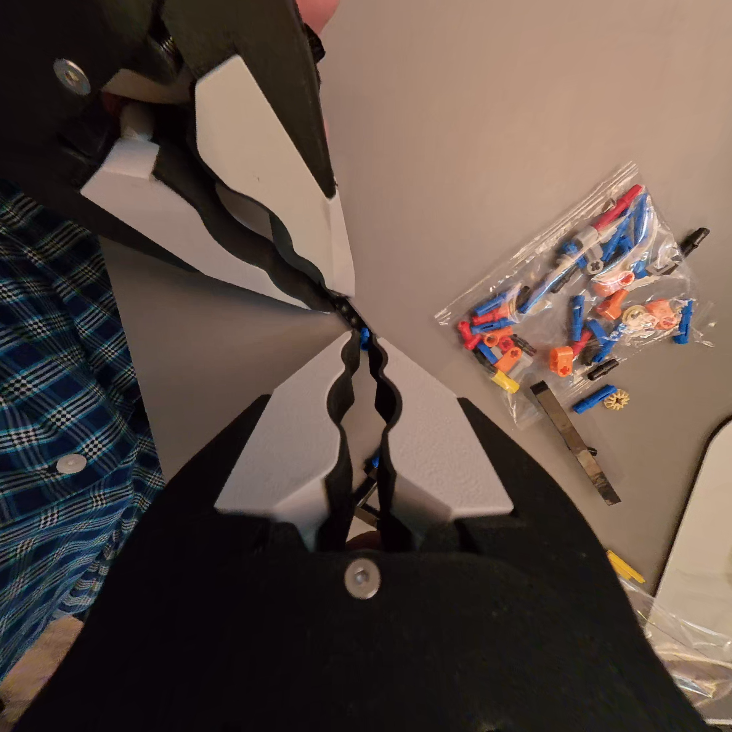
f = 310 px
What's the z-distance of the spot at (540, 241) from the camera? 153 millimetres
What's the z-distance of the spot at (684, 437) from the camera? 188 millimetres
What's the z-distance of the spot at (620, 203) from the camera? 143 millimetres
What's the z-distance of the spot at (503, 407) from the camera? 185 millimetres
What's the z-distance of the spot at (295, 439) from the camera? 79 millimetres
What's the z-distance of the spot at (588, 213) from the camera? 149 millimetres
